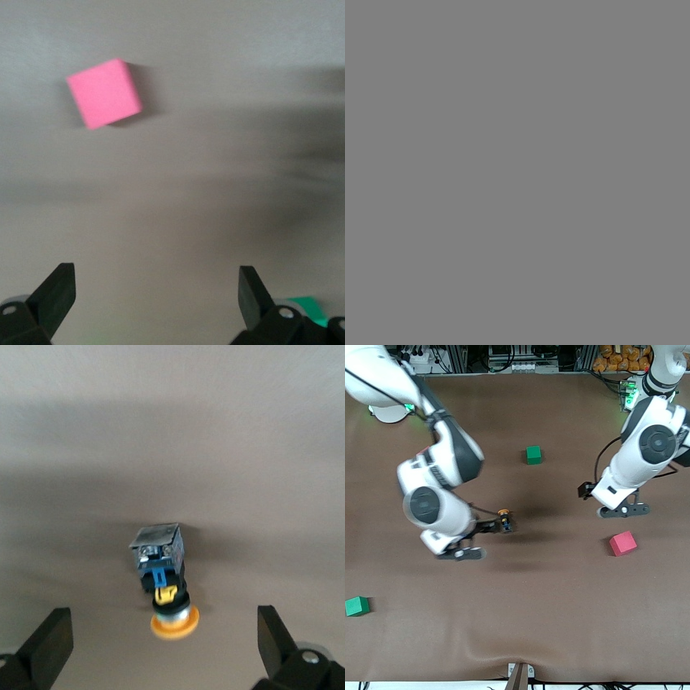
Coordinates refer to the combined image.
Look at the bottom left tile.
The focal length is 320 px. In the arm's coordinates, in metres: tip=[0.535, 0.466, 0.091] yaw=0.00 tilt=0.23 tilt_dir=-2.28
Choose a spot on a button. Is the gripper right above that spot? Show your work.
Button: pixel (164, 580)
Going straight down, the gripper lands at: (188, 536)
Offset right in the picture ≈ -0.011 m
Offset up in the picture ≈ -0.013 m
Picture right, in the arm's axes = (cos(yaw), sin(yaw)) = (cos(0.00), sin(0.00)) = (1.000, 0.000)
Picture up, in the arm's axes = (-sin(yaw), cos(yaw)) = (0.000, 1.000)
Move = offset right × picture right + offset up × picture up = -0.011 × (1.000, 0.000) + (-0.013) × (0.000, 1.000) = (-0.011, -0.013) m
New position = tip + move = (0.535, 0.466) + (-0.011, -0.013) = (0.524, 0.453) m
Length of the move = √((-0.011)² + (-0.013)²) = 0.017 m
Lined up (within 0.02 m)? 0.017 < 0.02, so yes
